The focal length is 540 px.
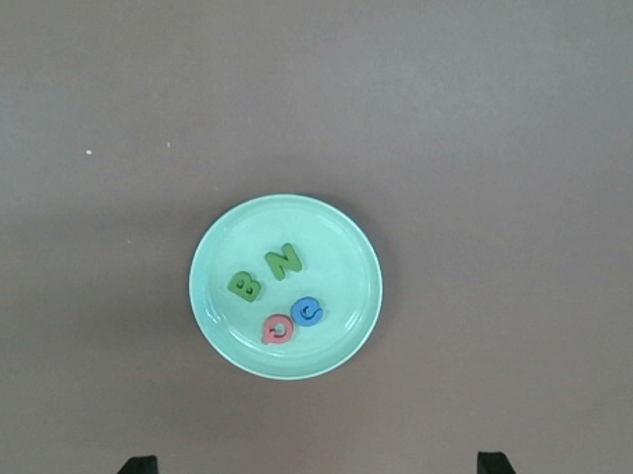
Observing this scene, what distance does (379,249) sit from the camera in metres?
0.569

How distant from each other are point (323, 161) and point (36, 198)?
299 millimetres

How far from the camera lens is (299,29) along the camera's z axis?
21.09 inches

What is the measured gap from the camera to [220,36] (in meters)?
0.541

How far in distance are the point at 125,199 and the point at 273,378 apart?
242 mm

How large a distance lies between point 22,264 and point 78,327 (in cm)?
8.7

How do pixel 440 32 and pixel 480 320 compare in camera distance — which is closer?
pixel 440 32

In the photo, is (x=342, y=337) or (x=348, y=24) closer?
(x=348, y=24)

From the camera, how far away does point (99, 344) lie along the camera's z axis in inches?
23.74

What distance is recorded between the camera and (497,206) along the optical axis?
55.5 cm

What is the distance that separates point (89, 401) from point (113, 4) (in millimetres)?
421

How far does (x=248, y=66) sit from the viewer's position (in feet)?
1.785

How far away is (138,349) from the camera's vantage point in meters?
0.602

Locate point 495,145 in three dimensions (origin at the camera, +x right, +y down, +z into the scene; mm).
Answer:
(184, -94, 545)

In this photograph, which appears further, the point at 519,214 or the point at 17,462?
the point at 17,462

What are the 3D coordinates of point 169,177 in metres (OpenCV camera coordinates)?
(-0.150, -0.061, 0.567)

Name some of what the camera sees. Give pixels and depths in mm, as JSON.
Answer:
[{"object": "mint plate", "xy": [323, 245], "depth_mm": 567}]

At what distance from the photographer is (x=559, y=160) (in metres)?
0.544
